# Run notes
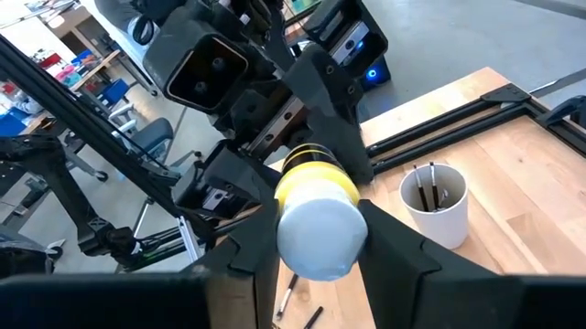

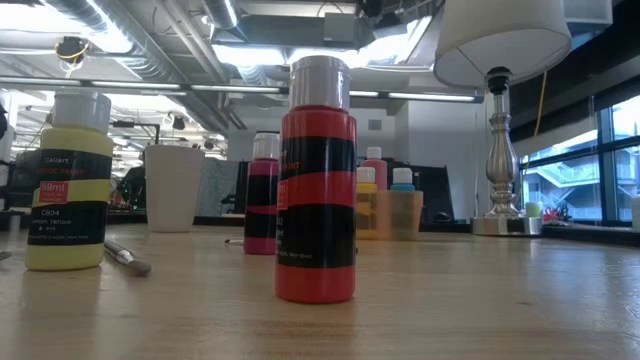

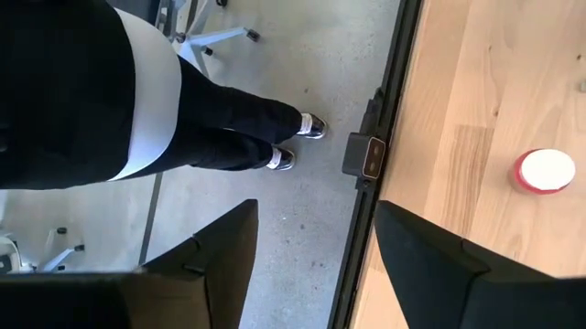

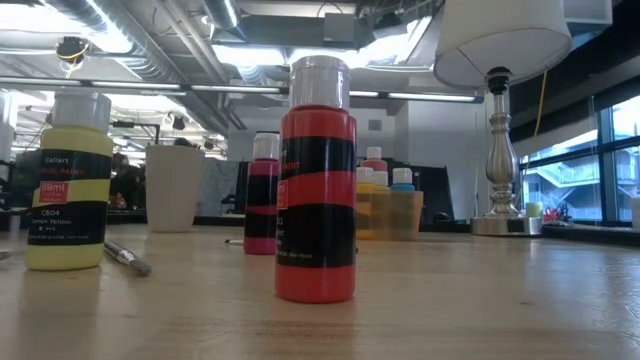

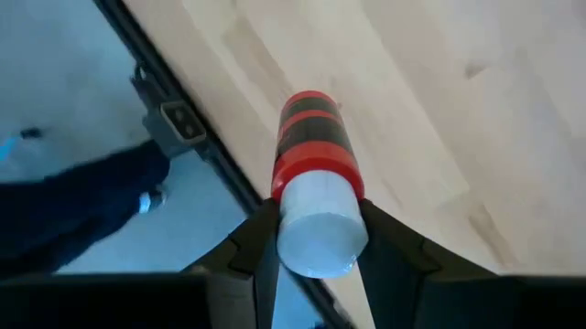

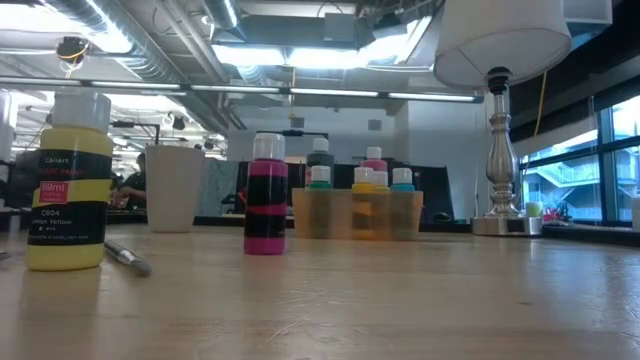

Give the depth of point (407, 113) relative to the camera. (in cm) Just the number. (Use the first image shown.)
71.1
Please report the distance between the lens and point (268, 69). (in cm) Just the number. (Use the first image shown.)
19.7
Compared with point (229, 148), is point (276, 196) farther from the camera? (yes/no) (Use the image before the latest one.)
no
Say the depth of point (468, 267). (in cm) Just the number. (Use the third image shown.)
6.0
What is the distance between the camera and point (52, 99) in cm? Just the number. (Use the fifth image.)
115.3
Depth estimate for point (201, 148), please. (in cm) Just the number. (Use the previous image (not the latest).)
31.5
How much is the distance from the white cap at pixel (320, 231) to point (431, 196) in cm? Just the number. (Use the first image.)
40.9
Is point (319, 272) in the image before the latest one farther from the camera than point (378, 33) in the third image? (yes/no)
no
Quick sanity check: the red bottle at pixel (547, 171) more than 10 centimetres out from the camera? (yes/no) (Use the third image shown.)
yes
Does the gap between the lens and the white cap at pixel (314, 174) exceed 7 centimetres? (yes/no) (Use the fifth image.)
yes
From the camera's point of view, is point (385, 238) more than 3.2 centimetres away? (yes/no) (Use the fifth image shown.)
yes
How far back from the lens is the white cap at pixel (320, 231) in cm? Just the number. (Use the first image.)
8.4
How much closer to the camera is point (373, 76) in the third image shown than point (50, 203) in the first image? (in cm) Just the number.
243.7
